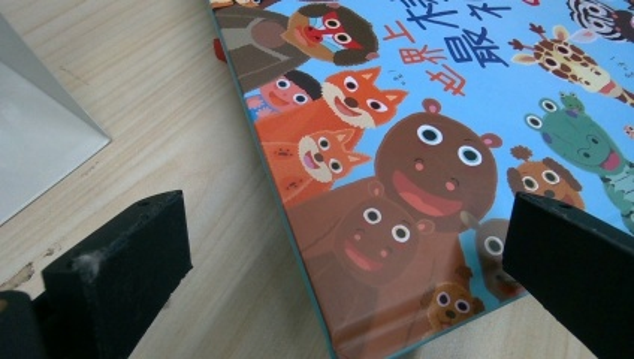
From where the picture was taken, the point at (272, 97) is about 10.8cm away.
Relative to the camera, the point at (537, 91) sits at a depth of 13.6cm.
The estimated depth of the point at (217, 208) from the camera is 13.3cm.
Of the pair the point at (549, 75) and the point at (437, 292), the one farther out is the point at (549, 75).
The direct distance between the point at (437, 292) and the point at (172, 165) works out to 11.4cm.
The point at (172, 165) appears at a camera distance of 14.0cm.
